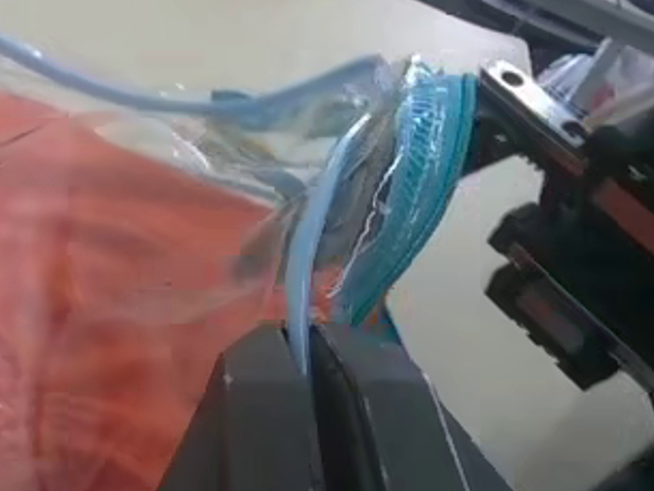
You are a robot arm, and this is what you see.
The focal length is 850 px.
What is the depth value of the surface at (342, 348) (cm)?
~8.3cm
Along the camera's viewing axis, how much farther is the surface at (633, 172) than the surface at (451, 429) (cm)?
~10.8cm
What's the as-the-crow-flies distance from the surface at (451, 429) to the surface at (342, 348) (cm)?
~1.5cm
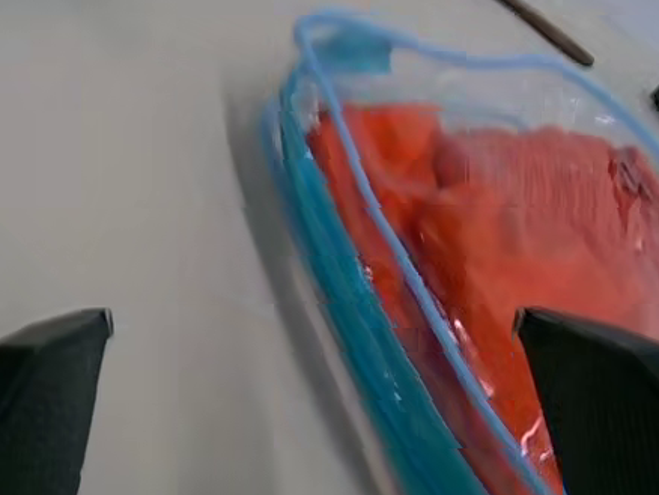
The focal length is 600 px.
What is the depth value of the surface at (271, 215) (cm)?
~22.8cm
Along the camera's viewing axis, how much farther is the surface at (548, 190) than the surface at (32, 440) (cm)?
~18.9cm
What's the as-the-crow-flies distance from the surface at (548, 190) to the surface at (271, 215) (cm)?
~11.5cm
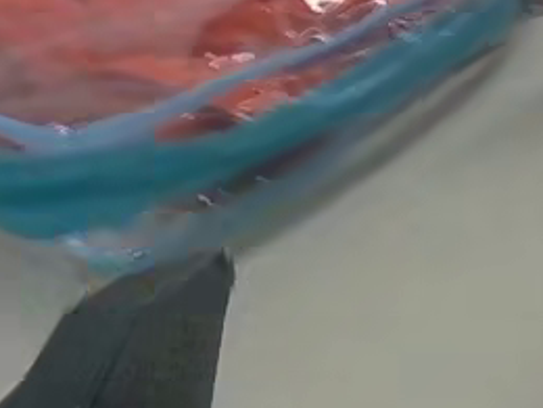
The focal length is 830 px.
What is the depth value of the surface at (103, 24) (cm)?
~31.9cm
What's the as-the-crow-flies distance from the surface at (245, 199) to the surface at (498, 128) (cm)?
~10.0cm
